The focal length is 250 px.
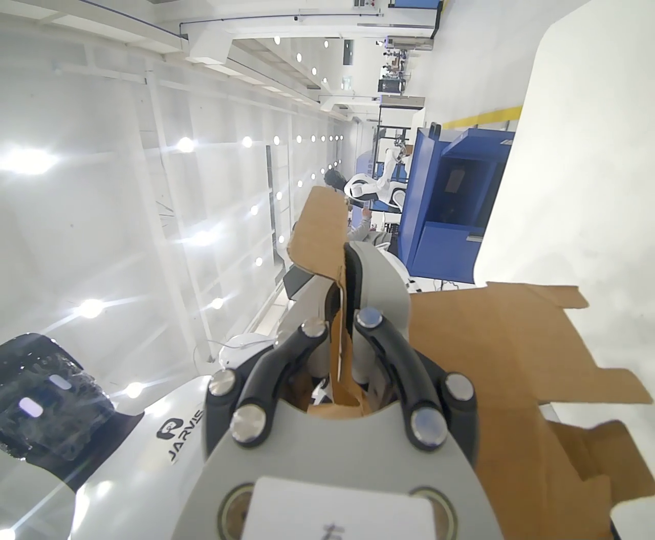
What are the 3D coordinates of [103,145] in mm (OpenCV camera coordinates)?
(-3160, -1536, 3094)

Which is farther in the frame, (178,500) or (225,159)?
(225,159)

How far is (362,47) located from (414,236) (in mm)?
7218

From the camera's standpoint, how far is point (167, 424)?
327mm

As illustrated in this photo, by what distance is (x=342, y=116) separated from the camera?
23.105 ft

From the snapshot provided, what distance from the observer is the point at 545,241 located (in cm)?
43.0

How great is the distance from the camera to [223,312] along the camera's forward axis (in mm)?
5086

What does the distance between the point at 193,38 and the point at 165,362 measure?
5.542m

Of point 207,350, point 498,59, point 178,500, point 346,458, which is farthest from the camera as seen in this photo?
point 207,350

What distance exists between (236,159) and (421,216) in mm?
5256

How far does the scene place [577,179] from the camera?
36.7 cm

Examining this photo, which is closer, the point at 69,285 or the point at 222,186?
the point at 69,285

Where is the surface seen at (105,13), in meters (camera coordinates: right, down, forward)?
(-2.994, -3.192, 2.692)

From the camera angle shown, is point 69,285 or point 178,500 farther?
point 69,285

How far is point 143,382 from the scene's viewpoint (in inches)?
142.79

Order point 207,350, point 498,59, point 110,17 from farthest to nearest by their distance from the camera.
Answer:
point 207,350 > point 110,17 > point 498,59

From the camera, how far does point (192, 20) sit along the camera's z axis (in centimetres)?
379.7

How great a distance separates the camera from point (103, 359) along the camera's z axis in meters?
3.157

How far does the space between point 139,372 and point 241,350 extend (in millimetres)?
4430

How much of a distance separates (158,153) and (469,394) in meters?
5.007

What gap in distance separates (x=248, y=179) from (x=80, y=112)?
3147mm

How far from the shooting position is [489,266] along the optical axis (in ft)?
2.007

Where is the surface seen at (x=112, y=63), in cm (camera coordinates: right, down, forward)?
(-315.1, -276.9, 310.6)
